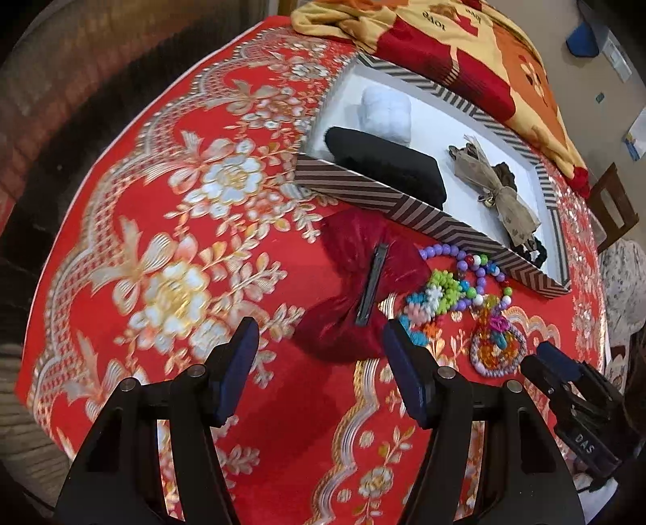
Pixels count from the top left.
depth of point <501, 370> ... 0.161 m.
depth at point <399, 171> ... 0.177 m.
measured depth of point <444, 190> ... 0.193 m.
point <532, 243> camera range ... 0.192 m.
